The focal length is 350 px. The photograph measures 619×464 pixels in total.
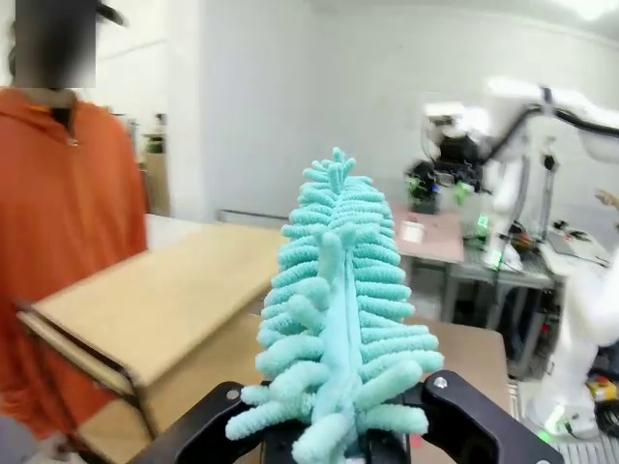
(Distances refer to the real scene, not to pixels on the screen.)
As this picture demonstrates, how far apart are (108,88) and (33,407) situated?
15.046 ft

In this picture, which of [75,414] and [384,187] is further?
[384,187]

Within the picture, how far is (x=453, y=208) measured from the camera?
9.594ft

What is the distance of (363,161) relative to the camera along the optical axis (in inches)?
133.12

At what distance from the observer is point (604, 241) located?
2.60 meters

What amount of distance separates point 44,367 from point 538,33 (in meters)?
3.95

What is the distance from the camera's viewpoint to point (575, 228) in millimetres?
2680

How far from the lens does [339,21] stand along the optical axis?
3030 millimetres

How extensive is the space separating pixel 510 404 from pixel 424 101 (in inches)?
119.52

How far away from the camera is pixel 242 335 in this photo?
0.58 m

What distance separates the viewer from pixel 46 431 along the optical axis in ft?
1.56

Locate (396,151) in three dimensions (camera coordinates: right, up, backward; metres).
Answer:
(0.834, 0.832, -3.263)

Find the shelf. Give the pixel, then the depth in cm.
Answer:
(156, 310), 30.7 cm

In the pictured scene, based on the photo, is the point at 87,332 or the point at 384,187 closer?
the point at 87,332

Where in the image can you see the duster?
(338, 290)

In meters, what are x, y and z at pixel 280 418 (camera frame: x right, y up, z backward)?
(-0.007, -0.046, -0.081)

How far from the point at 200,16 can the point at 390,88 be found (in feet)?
6.75

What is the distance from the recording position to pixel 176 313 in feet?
1.00

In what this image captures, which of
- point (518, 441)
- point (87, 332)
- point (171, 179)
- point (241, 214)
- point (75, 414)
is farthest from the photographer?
point (241, 214)
